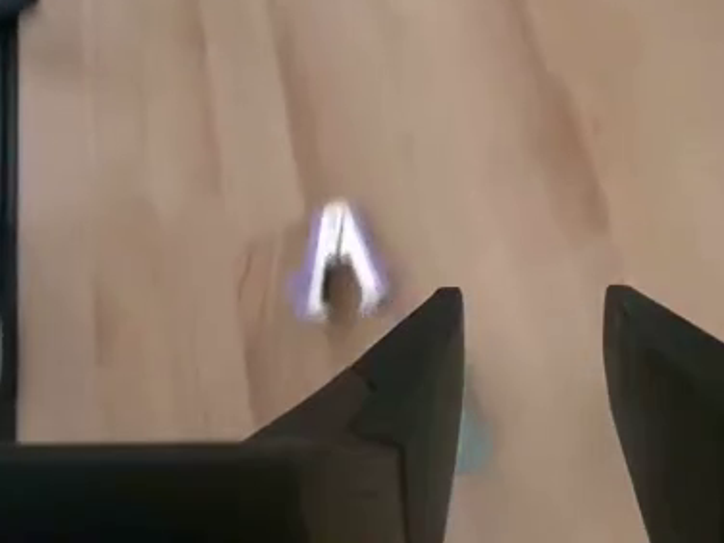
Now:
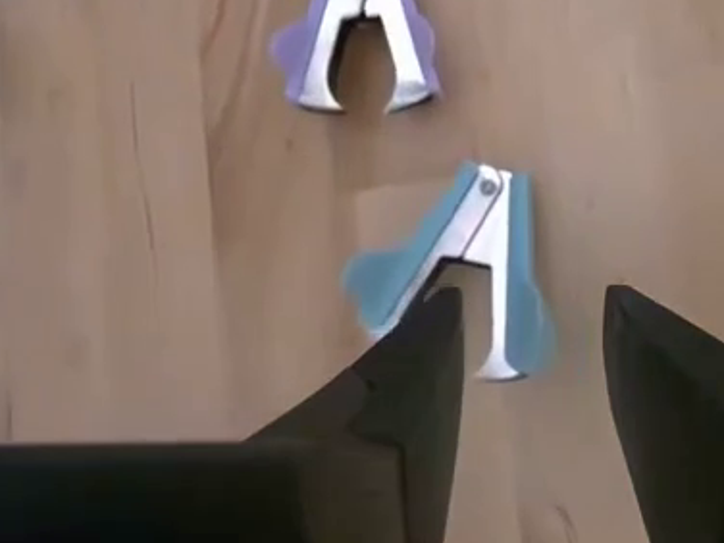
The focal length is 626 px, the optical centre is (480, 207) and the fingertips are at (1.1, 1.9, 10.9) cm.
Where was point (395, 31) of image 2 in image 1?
[360, 260]
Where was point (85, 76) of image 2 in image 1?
[156, 322]
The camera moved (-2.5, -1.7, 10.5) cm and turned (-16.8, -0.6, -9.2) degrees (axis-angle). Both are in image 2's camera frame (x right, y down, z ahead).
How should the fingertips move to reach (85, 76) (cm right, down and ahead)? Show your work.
In image 1: (156, 322)
Lens distortion: small
Corrected for the turn = (156, 322) rotated by (16.8, 0.6, 9.2) degrees = (164, 85)
Shift in x = 164 − 85 = 79 px
Pixels from centre = 164 − 480 = -316 px
Depth = (focal length × move right − pixels from centre × move ahead) ÷ shift = (626 × (-2.5) − (-316) × 10.5) ÷ 79 = (-1565 − (-3318)) ÷ 79 = 1753 ÷ 79 = 22.2 cm
Right of the camera = (x − centre x) × depth ÷ focal length = (85 − 480) × 22.2 ÷ 626 = -14.0 cm
Down from the camera = (y − centre y) × depth ÷ focal length = (76 − 207) × 22.2 ÷ 626 = -4.6 cm
From the fingertips = (right, down, depth) − fingertips = (-14.0, -4.6, 22.2) − (1.1, 1.9, 10.9) = (-15.1, -6.5, 11.3) cm
Between the fingers? no
